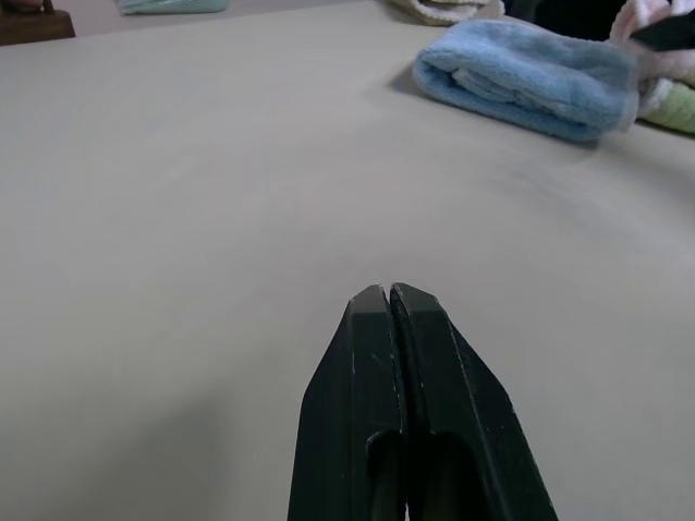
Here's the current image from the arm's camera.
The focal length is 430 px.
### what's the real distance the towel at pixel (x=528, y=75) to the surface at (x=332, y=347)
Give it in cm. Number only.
32.7

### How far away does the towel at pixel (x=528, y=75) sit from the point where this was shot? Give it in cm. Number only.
32.5

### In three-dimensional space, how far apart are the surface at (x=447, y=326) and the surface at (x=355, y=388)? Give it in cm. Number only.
2.1

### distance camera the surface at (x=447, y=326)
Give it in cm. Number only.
7.4

